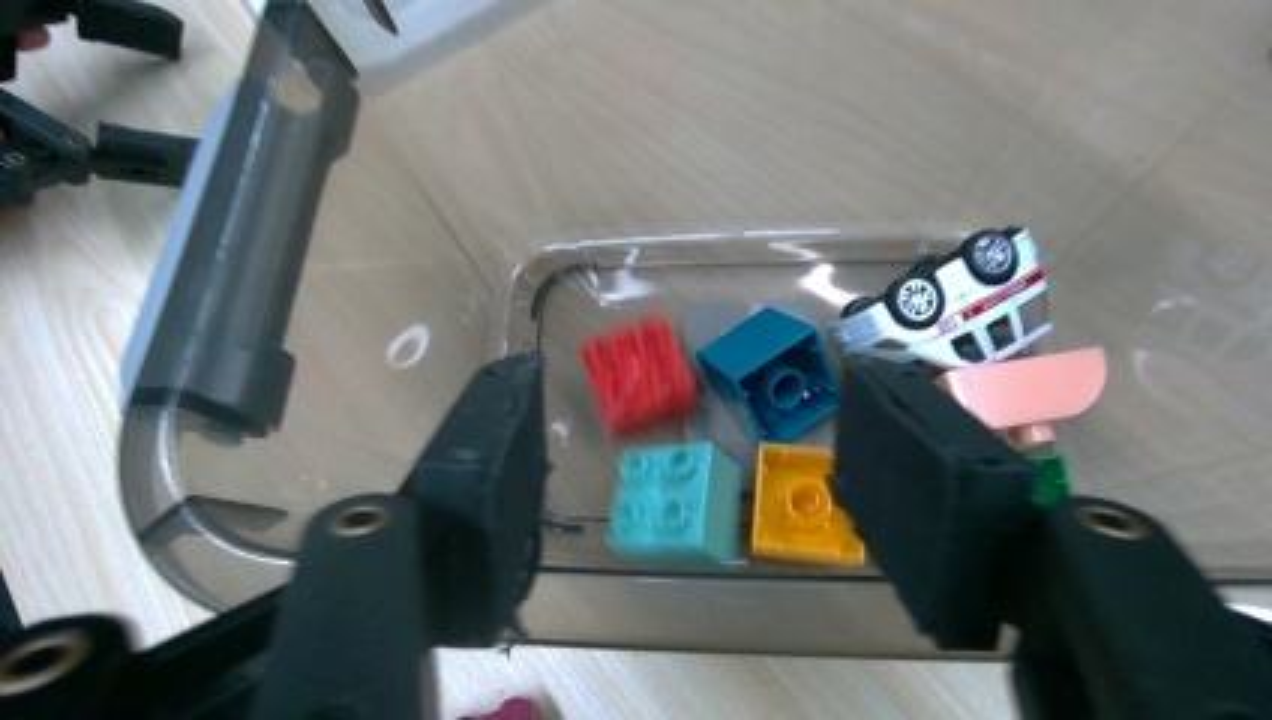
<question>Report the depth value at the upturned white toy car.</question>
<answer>19.3 centimetres</answer>
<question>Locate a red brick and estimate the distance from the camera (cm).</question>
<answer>640,370, 21.5 centimetres</answer>
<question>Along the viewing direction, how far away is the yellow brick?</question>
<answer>19.5 centimetres</answer>
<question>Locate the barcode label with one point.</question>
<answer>not in view</answer>
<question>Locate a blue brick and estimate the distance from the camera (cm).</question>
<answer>769,370, 20.9 centimetres</answer>
